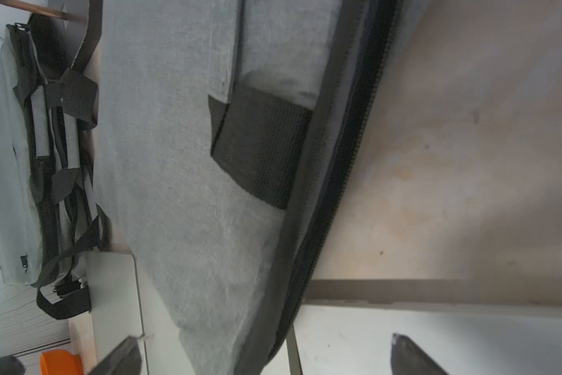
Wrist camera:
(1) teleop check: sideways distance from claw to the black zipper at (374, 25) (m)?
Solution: 0.03 m right
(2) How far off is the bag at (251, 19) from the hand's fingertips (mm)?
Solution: 113 mm
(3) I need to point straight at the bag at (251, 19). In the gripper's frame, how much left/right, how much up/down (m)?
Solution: 0.01 m left / 0.09 m up
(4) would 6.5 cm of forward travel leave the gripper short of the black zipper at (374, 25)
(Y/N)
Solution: N
